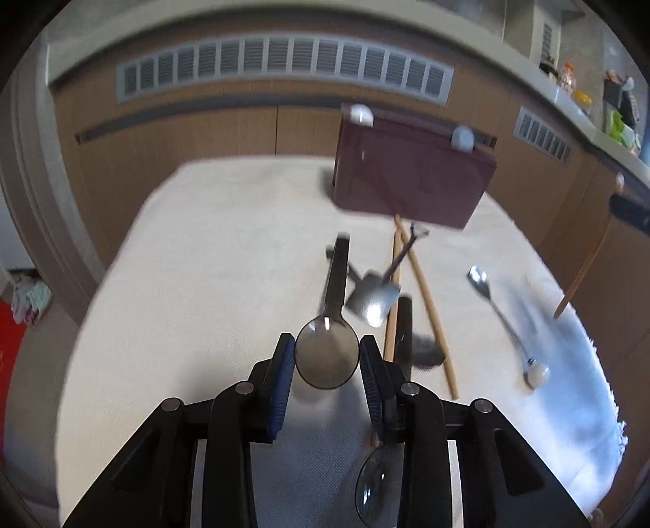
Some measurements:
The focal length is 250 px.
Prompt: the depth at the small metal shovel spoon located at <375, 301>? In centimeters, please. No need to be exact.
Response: Approx. 19cm.

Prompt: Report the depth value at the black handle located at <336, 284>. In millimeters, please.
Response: Approx. 176mm.

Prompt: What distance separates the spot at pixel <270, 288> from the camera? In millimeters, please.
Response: Approx. 186mm.

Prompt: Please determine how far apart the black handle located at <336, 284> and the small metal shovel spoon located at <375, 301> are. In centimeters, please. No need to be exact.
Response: Approx. 4cm.

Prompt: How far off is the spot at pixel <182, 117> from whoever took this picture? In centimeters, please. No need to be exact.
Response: Approx. 30cm.

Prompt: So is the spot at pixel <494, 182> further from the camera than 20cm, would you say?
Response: Yes.

